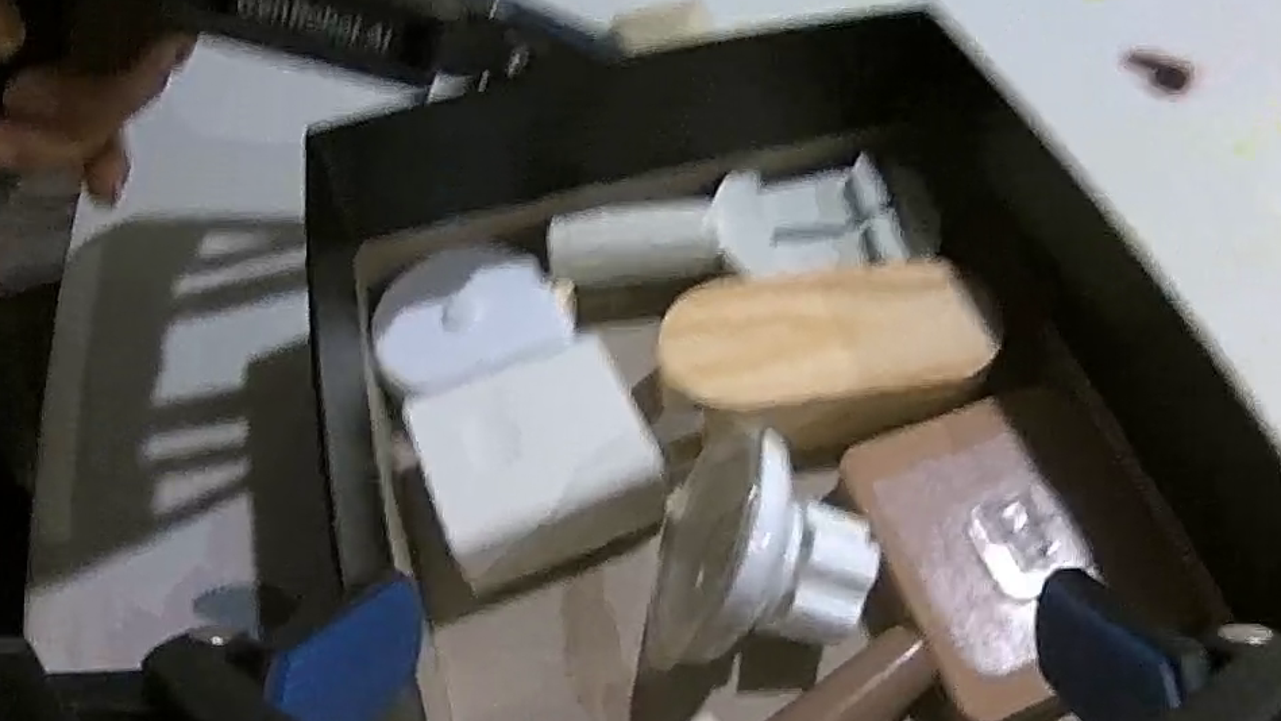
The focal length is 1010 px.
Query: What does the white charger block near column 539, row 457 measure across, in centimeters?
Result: 5.1
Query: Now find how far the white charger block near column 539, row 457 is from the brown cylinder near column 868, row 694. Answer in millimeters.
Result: 88
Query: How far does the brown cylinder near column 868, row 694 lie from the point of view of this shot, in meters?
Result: 0.199
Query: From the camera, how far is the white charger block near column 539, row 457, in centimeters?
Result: 21.9
